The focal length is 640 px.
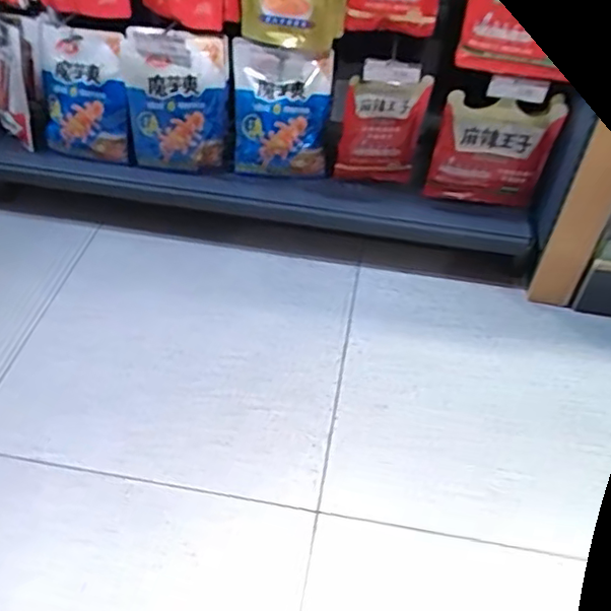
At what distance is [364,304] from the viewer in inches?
51.98

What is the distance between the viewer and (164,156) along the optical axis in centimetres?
134.2

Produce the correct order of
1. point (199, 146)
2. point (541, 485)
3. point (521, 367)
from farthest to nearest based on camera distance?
point (199, 146) > point (521, 367) > point (541, 485)

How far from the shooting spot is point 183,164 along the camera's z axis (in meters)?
1.34

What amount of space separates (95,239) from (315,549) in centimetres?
83.2

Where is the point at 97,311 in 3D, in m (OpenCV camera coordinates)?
(-0.416, 0.011, 1.281)

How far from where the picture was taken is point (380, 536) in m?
0.96

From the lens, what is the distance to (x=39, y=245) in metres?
1.40

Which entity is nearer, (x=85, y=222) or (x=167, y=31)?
(x=167, y=31)

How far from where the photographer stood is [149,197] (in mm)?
1373

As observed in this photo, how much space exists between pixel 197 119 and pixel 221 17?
0.20 meters

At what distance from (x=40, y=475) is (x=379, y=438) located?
0.55 metres

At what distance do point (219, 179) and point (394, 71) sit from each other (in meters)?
0.43

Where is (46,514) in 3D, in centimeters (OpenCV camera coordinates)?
(-38.8, 31.2, 95.6)

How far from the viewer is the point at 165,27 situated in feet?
4.13

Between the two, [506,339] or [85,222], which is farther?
[85,222]

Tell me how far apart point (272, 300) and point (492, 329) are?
442mm

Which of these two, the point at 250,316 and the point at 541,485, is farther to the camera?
the point at 250,316

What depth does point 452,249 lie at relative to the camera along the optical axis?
1299 millimetres

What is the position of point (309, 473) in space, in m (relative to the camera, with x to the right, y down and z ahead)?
(0.006, 0.269, 1.023)

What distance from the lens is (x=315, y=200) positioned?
1.33 m

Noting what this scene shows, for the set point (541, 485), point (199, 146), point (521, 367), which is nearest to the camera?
point (541, 485)

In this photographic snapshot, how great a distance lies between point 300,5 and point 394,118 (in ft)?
0.92
